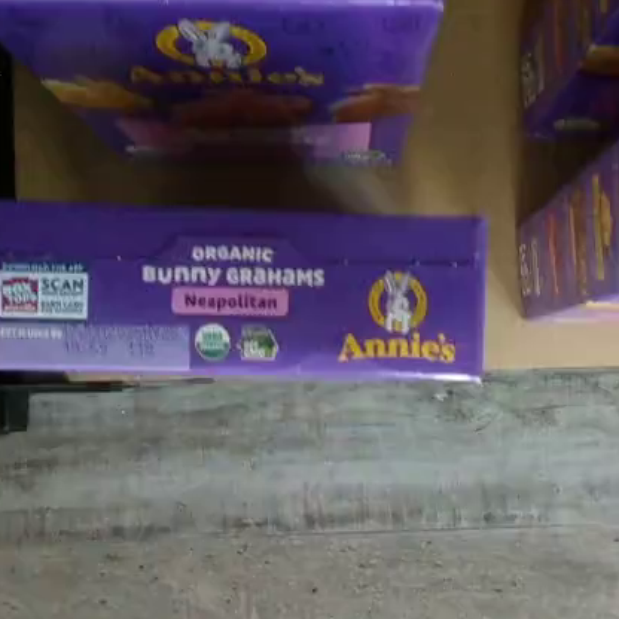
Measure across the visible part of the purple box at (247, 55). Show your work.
True size ≈ 13.3 cm
Edge pixels: (14, 55), (429, 55)
Size in pixels = 429 - 14 = 415 px
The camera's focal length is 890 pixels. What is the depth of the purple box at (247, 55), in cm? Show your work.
Depth = focal length × true size / size in pixels = 890 × 13.3 / 415 = 28.5 cm
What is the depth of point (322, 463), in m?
0.508
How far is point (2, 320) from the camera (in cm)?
24.4
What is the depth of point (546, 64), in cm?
39.0
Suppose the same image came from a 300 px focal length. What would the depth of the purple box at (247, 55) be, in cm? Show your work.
Depth = focal length × true size / size in pixels = 300 × 13.3 / 415 = 9.6 cm
